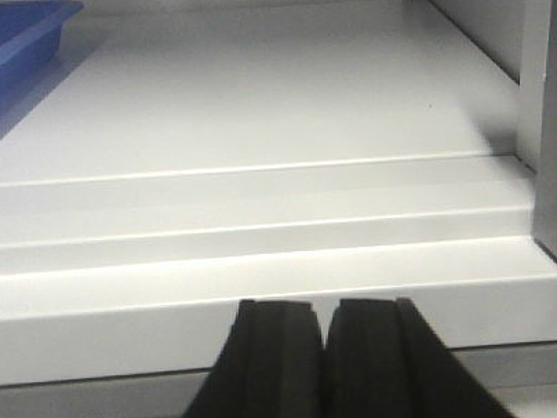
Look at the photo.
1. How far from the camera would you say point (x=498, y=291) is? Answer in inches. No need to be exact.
8 in.
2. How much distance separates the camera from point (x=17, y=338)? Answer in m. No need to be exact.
0.21 m.
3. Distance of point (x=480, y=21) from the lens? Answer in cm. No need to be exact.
42 cm.
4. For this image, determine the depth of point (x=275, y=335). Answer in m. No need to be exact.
0.10 m.
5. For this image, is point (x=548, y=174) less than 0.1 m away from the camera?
Nope.
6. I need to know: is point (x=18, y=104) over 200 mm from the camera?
Yep.
